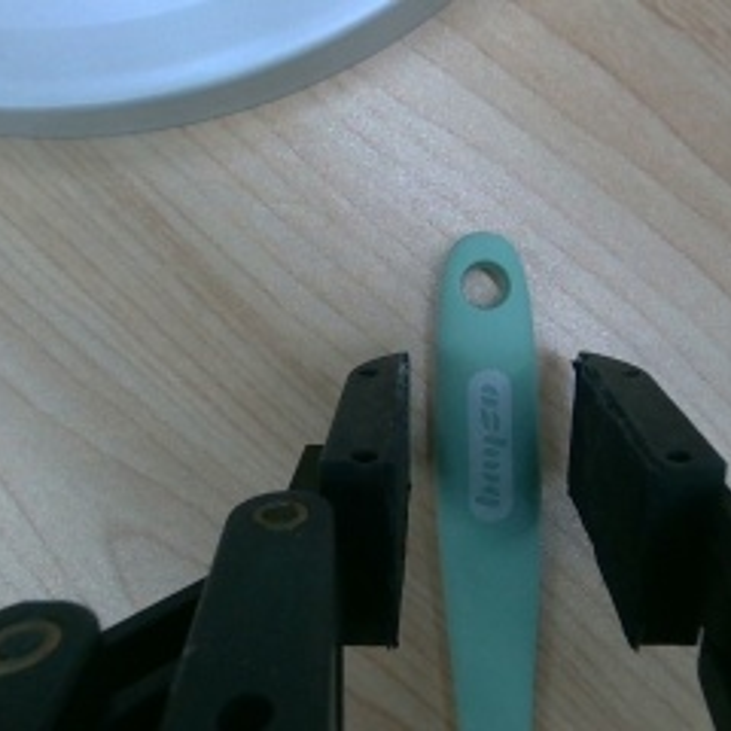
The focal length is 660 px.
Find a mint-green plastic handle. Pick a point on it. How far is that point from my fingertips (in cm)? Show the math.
Where the fingertips would meet: at (489, 403), depth ≈ 11.2 cm
Mint-green plastic handle: at (485, 403), depth ≈ 10.9 cm
Ahead = object depth - fingertip depth = 10.9 - 11.2 = -0.3 cm
Right of the fingertips ≈ -0.1 cm
Down from the fingertips ≈ 0.0 cm
Straight-line distance = √(ahead² + right² + down²) = √((-0.3)² + (-0.1)² + 0.0²) = 0.3 cm
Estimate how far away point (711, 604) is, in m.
0.072
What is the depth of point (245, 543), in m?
0.063
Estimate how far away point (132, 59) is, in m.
0.099
